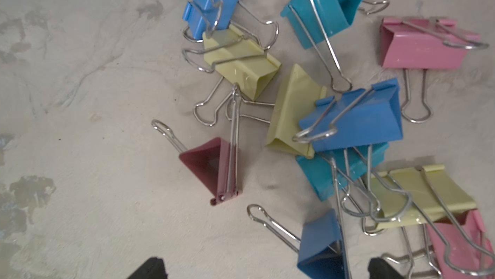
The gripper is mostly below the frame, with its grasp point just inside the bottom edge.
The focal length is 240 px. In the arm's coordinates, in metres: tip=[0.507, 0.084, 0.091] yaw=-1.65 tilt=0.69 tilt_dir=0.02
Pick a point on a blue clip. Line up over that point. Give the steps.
Blue clip: pixel (322, 251)
Spot straight below the gripper: (275, 240)
Gap right in the picture ≈ 0.026 m
Gap up in the picture ≈ 0.004 m
Picture right, in the arm's axes = (cos(yaw), sin(yaw)) = (cos(-1.65), sin(-1.65)) = (-0.079, -0.997)
Picture up, in the arm's axes = (-sin(yaw), cos(yaw)) = (0.997, -0.079)
Move = gap right × picture right + gap up × picture up = 0.026 × (-0.079, -0.997) + 0.004 × (0.997, -0.079) = (0.002, -0.026) m
Target = tip + move = (0.507, 0.084) + (0.002, -0.026) = (0.509, 0.058) m
Length of the move = √(0.002² + (-0.026)²) = 0.026 m
Lined up before moving (within 0.02 m)? 0.026 ≥ 0.02, so no
